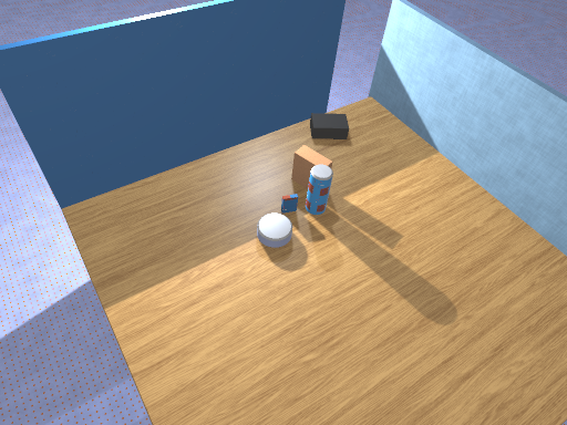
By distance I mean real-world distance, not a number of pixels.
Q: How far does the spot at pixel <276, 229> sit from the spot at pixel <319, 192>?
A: 13.7 cm
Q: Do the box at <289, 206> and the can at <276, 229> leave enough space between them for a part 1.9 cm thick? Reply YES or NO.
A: YES
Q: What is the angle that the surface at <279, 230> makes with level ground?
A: 1 deg
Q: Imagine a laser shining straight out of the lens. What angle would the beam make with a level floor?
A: 50 deg
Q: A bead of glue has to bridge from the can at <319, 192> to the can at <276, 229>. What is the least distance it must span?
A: 7.0 cm
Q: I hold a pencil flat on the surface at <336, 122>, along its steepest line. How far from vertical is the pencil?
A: 89 deg
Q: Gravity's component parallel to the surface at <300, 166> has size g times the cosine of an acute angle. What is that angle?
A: 0 deg
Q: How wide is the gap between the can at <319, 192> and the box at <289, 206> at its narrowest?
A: 2.4 cm
